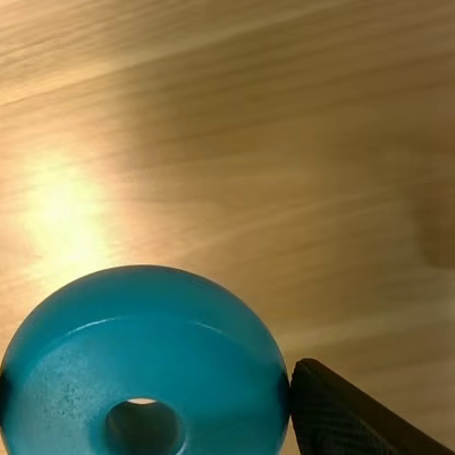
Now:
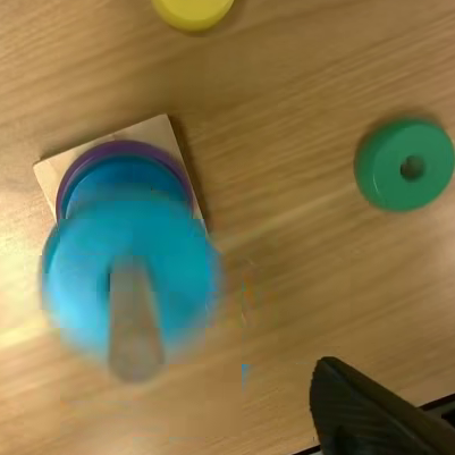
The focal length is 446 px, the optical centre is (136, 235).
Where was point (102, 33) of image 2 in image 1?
out of view
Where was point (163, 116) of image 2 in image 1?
out of view
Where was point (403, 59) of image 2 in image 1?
out of view
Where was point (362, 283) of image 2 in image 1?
out of view
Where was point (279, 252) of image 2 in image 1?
out of view
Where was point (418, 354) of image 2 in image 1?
out of view
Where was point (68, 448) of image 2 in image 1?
out of view
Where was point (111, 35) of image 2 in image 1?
out of view
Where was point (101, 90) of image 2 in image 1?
out of view
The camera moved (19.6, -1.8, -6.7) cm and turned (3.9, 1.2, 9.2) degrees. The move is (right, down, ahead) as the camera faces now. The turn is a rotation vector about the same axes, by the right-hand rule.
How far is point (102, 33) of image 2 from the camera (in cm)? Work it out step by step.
Match in image 1: out of view, so can't triangulate
Depth by eye ≈ 25.7 cm
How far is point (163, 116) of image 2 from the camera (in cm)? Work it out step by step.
Match in image 1: out of view, so can't triangulate
Depth by eye ≈ 25.3 cm
